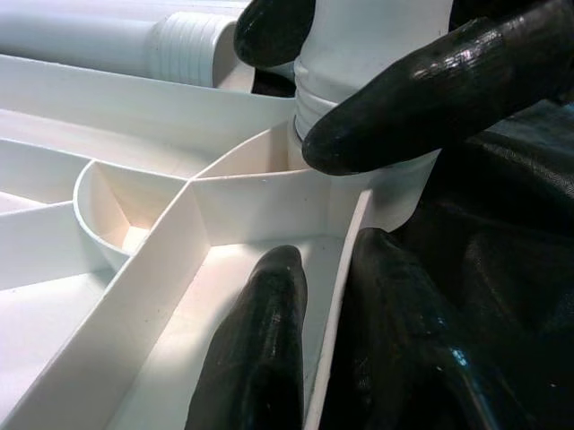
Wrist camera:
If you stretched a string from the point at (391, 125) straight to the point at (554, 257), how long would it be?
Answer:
79 mm
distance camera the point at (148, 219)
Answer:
147 mm
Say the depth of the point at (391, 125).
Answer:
83 mm
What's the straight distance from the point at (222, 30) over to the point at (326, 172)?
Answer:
110 mm
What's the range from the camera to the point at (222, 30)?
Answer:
167 mm
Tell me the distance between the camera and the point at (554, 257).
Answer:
118 mm
